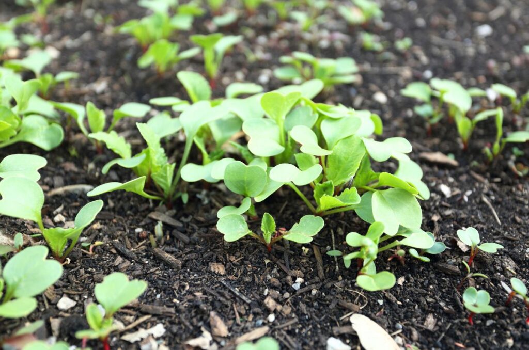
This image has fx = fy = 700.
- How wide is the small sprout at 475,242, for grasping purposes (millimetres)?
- Roughly 24 mm.
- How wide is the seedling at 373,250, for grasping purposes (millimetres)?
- Roughly 48 mm.
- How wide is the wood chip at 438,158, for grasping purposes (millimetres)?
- Roughly 8 mm.
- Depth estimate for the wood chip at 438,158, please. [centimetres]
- Around 49.2 cm.
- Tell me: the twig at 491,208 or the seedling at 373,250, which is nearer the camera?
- The seedling is in front.
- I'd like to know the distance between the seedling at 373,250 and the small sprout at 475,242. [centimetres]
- Roughly 6.5 cm.
